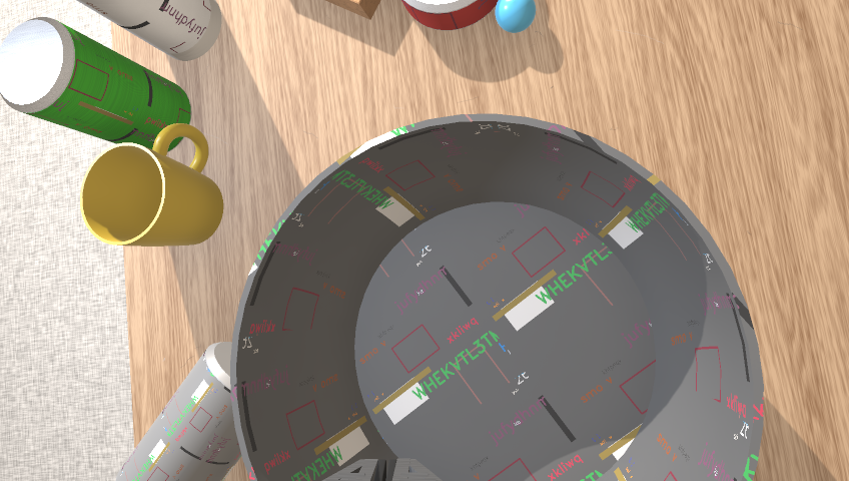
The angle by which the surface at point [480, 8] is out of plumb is 0 degrees.
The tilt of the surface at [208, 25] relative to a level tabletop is 89 degrees.
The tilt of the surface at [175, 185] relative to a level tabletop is 87 degrees.
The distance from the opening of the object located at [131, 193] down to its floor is 72 millimeters.
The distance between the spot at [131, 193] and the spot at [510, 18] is 322 millimeters.
